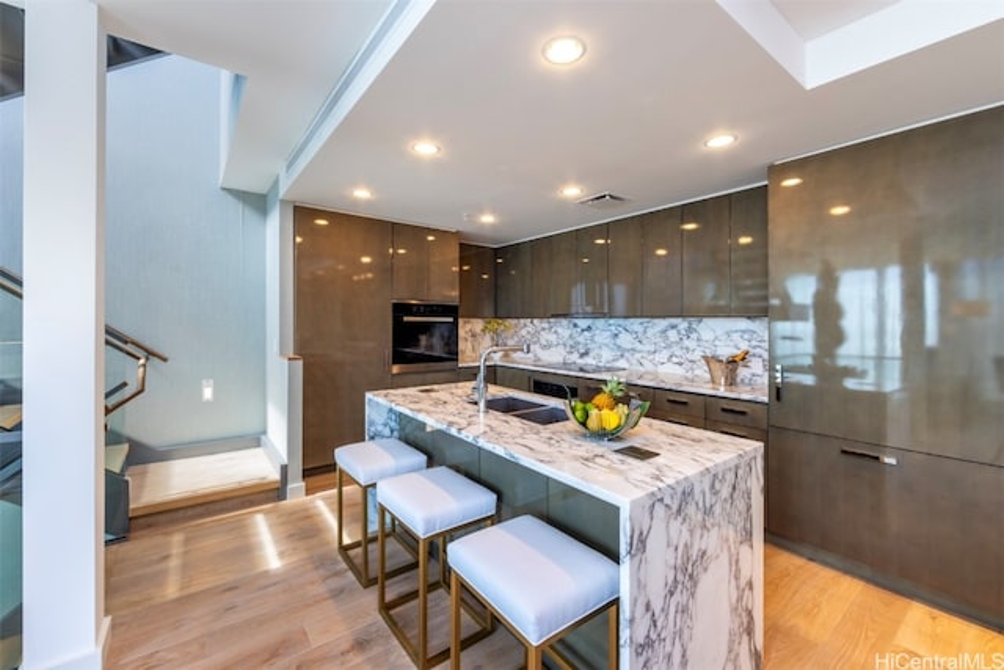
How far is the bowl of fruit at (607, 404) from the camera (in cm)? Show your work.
Edge pixels: (577, 426), (639, 397)
True size ≈ 26.3 cm
Apparent size = √((639 − 577)² + (426 − 397)²) = 68 px
Focal length ≈ 420 px
Distance = focal length × true size / apparent size = 420 × 26.3 / 68 = 162.4 cm
